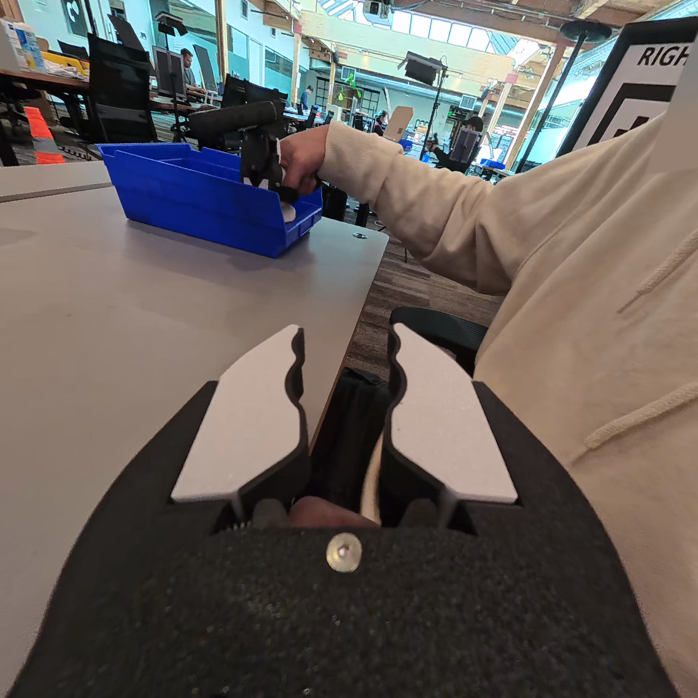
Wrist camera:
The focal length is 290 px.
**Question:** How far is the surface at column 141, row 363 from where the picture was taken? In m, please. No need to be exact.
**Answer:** 0.26

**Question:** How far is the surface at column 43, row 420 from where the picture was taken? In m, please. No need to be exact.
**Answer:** 0.20

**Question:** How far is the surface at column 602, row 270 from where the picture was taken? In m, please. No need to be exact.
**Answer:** 0.25

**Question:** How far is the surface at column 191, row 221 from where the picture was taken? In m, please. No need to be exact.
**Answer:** 0.46

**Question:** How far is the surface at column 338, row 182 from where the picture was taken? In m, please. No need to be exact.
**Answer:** 0.46

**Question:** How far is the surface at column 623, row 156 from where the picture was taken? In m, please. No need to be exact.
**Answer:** 0.28

